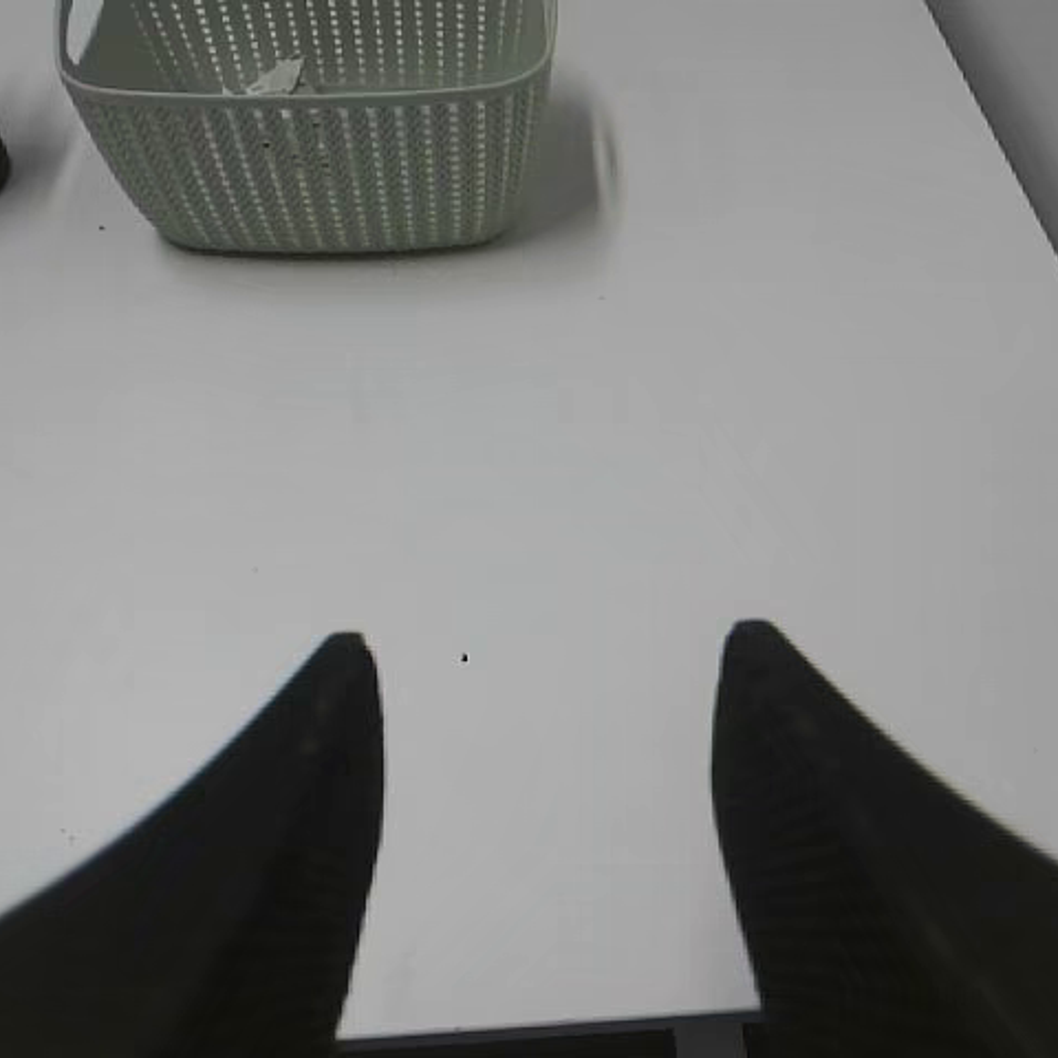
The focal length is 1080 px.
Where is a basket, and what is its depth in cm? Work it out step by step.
Location: (318, 133)
Edges: (87, 126), (536, 126)
Size in pixels = 536 - 87 = 449 px
Physical size ~ 18.1 cm
Distance from the camera = focal length * physical size / size in pixels = 1080 * 18.1 / 449 = 43.5 cm
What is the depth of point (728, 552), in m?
0.395
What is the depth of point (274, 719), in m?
0.096
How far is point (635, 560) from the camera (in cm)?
39.3
